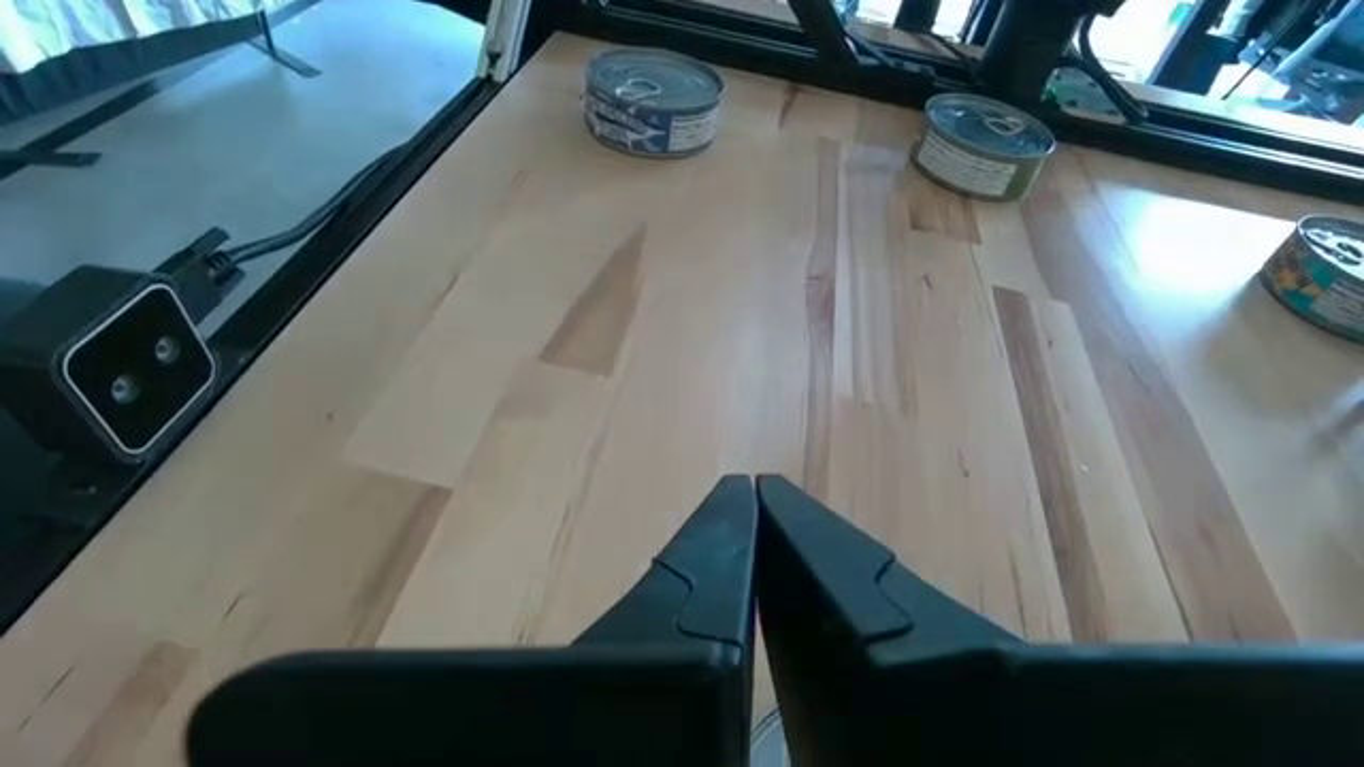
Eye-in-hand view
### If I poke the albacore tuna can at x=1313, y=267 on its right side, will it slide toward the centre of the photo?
yes

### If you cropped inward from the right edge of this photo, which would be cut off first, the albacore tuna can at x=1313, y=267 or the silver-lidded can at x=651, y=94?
the albacore tuna can

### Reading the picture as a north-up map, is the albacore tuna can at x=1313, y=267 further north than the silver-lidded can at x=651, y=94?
no

